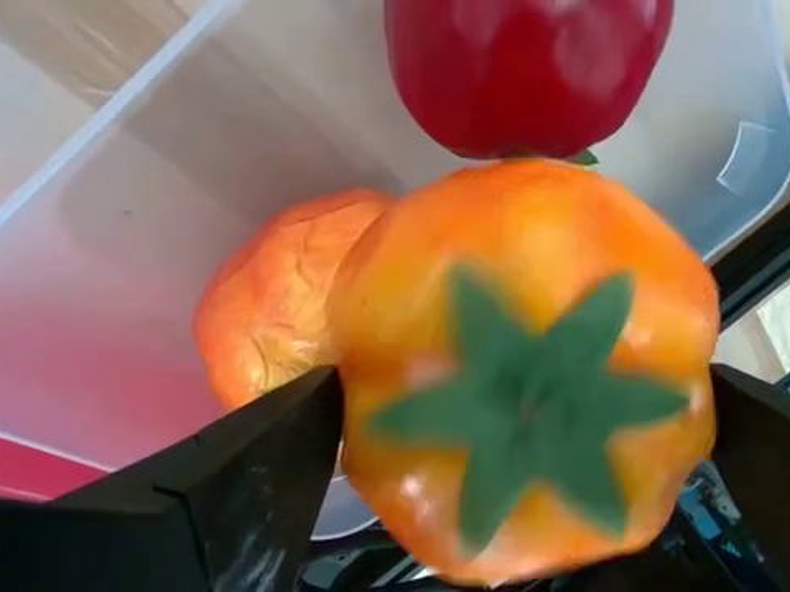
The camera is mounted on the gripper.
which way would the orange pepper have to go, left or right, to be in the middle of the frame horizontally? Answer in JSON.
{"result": "left"}
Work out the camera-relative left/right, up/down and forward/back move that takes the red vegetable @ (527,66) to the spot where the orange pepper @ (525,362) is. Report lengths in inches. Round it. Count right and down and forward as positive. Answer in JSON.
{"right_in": 0, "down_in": 2, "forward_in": -1}
